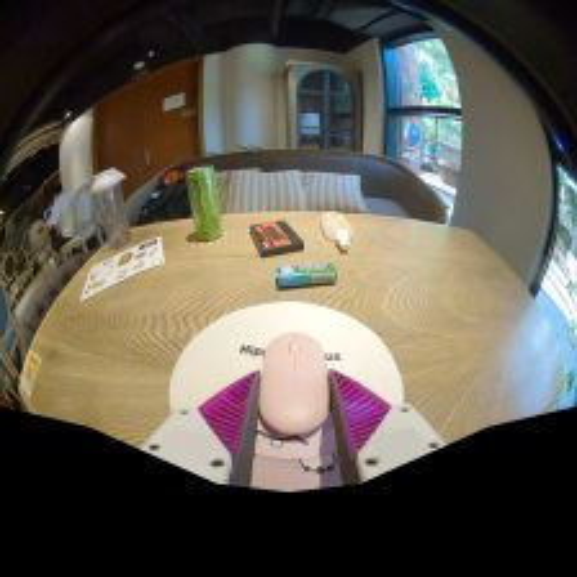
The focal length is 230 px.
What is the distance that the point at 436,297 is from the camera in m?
0.295

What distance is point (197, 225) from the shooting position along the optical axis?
422mm

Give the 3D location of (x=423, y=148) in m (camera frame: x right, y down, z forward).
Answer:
(1.144, -1.187, 1.360)

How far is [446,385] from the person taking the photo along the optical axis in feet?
0.595

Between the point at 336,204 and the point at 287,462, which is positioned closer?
the point at 287,462

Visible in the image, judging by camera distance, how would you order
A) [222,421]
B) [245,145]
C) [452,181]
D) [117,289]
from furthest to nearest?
1. [245,145]
2. [452,181]
3. [117,289]
4. [222,421]

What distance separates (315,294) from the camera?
304 millimetres

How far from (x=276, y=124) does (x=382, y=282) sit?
2765 mm

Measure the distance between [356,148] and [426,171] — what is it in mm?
1014

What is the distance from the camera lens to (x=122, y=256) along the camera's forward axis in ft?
1.371

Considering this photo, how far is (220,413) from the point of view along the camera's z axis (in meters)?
0.097

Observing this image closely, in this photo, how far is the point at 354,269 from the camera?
1.159 ft

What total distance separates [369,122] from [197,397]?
8.765ft

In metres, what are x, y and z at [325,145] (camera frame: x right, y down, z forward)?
(0.407, -1.569, 2.100)

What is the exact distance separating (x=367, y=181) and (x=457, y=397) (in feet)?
4.619

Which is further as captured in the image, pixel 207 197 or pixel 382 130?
pixel 382 130

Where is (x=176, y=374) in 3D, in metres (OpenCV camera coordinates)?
(-0.117, 0.091, 0.202)

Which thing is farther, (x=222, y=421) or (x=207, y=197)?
(x=207, y=197)

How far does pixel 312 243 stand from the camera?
0.422m

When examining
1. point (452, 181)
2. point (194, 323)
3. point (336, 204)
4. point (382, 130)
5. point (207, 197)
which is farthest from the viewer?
point (382, 130)

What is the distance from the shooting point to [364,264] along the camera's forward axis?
366 millimetres

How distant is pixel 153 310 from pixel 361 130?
270.9 cm

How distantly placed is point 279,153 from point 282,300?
4.378 ft
